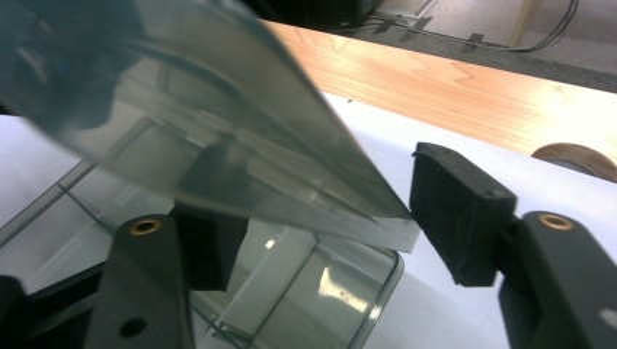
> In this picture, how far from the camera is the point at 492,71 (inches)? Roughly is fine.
10
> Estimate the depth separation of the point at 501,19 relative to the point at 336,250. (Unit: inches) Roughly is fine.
46
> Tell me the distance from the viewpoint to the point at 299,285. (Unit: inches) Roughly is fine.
7
